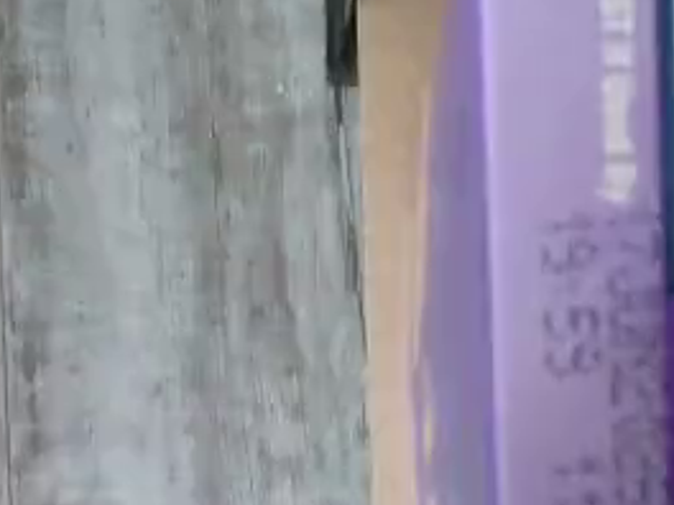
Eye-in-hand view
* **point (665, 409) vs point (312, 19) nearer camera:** point (665, 409)
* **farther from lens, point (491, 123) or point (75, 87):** point (75, 87)
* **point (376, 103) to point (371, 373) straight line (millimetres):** 55
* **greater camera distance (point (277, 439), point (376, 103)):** point (277, 439)
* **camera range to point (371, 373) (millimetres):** 315
